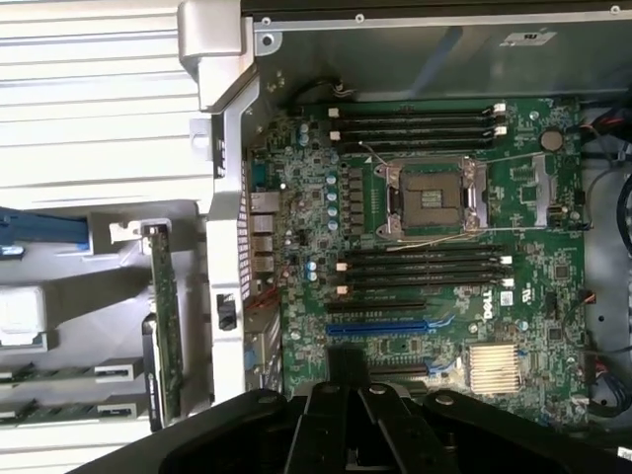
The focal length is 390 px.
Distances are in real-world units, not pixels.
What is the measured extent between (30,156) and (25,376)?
0.213 metres

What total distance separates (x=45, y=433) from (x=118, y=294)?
18.1cm

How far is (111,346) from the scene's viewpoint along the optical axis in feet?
1.219

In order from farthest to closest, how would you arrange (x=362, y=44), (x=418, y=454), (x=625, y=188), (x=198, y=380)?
(x=198, y=380)
(x=625, y=188)
(x=362, y=44)
(x=418, y=454)

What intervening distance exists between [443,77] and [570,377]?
0.298 metres

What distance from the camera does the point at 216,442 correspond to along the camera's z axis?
0.281 ft

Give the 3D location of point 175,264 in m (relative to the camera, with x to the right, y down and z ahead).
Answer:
(-0.134, 0.022, 0.372)

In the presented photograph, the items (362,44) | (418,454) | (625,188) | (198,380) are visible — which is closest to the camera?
(418,454)

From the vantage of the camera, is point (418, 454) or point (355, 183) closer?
point (418, 454)

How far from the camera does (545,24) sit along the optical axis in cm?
22.4

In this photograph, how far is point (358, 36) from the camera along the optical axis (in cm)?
22.3

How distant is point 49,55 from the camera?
0.381 metres

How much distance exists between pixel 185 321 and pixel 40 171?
0.686 ft

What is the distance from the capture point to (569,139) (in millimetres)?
356

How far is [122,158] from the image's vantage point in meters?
0.383

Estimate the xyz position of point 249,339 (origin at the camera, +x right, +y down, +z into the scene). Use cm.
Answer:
(-4.2, 6.3, 24.9)

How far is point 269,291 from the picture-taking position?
34.6cm

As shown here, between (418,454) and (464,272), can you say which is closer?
(418,454)

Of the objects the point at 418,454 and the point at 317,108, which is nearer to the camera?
the point at 418,454

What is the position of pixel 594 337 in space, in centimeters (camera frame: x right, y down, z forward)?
(26.6, 9.1, 36.6)

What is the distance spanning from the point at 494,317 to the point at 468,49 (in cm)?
23.3

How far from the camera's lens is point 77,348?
0.372m

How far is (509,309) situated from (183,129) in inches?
14.04
